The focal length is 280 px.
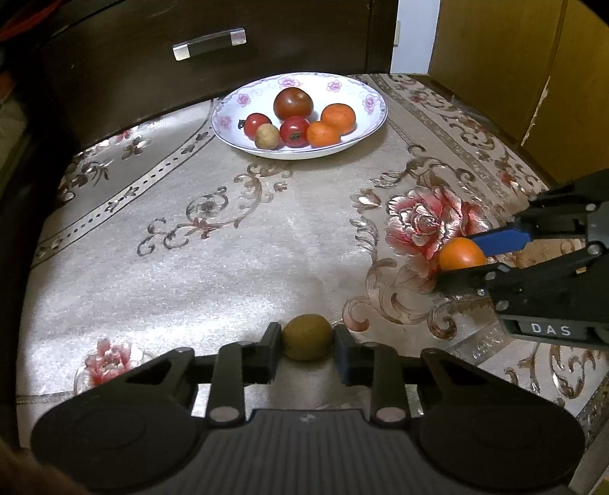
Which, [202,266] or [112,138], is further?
[112,138]

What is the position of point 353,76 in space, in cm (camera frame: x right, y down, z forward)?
(7.1, -27.8, 35.2)

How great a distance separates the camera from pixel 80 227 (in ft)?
0.742

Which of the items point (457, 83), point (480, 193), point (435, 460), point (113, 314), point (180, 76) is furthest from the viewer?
point (457, 83)

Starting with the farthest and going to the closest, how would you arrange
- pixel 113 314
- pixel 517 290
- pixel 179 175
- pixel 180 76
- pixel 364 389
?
pixel 180 76
pixel 179 175
pixel 113 314
pixel 364 389
pixel 517 290

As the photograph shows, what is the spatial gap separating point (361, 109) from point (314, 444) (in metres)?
0.319

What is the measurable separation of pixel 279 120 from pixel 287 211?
132 millimetres

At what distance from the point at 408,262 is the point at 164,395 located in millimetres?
176

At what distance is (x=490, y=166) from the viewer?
0.249m

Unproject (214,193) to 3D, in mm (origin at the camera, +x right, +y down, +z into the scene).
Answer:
(-82, -63, 240)

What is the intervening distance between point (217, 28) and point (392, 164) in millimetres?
276

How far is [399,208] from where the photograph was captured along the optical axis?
0.222m

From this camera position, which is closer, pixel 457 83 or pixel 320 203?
pixel 320 203

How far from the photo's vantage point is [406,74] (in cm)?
76.1

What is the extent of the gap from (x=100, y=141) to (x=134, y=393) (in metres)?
0.410

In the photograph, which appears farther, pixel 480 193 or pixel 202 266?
pixel 480 193

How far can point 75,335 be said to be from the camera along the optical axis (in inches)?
6.44

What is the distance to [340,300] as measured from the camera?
0.599 ft

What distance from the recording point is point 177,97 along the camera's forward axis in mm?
309

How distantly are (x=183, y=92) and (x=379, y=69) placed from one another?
30.1 cm

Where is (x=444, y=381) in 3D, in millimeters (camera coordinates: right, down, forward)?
(40, 34, 70)

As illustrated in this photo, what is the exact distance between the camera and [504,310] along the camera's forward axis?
109 mm

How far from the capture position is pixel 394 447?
0.049 meters
